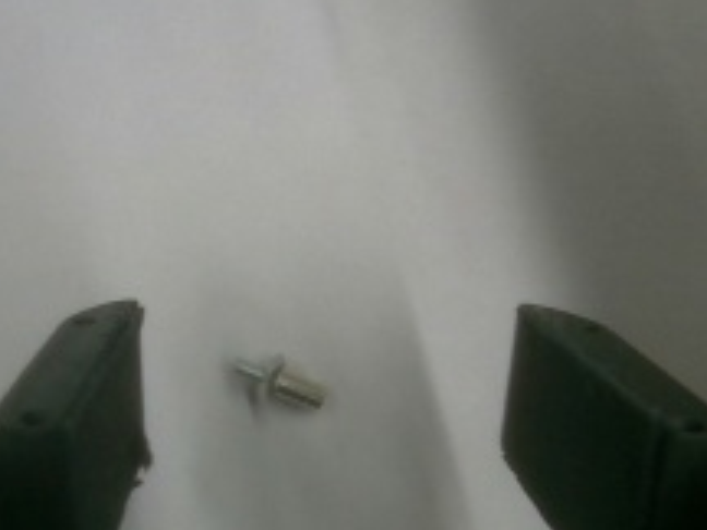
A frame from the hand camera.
The spot at pixel (292, 525) from the spot at pixel (8, 34), distance? (Unit: inches)

4.1 inches

Find a small screw. Give the pixel, then the depth in inches.

(276, 384), 4.8 inches

Depth estimate for the spot at pixel (630, 456), please. (Unit: inches)

3.1 inches

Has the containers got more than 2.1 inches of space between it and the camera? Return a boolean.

not found

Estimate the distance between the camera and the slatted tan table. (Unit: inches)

slatted tan table not visible

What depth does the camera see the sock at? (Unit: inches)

not visible

